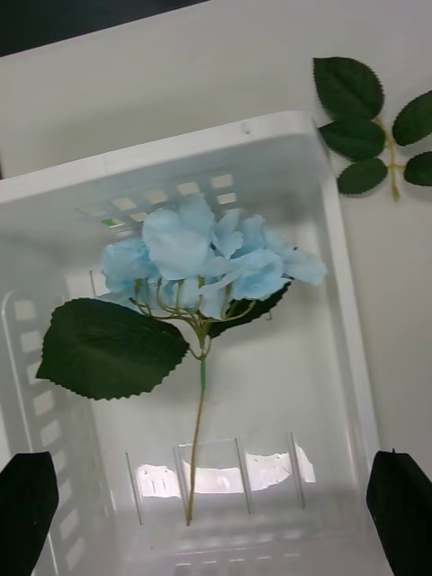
The scene depth at the surface at (274, 568) is 0.30 m.
Looking through the camera, the surface at (246, 549) is about 0.32 m away.
The scene depth at the surface at (297, 391) is 0.32 m.
The distance separating the surface at (278, 344) and the surface at (297, 391) is roughly 0.05 m.
From the viewpoint of this photo, the surface at (278, 344) is 0.32 m away.
